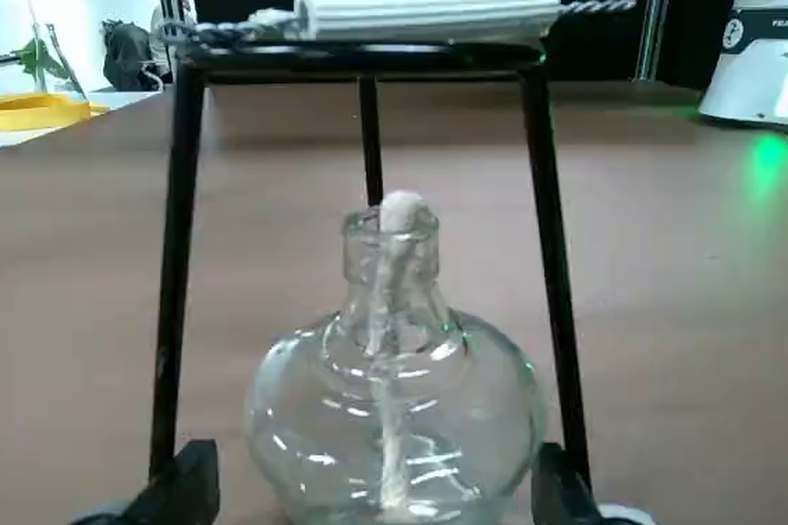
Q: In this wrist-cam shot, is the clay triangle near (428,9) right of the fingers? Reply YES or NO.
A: YES
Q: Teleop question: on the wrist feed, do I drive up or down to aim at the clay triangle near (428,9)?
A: up
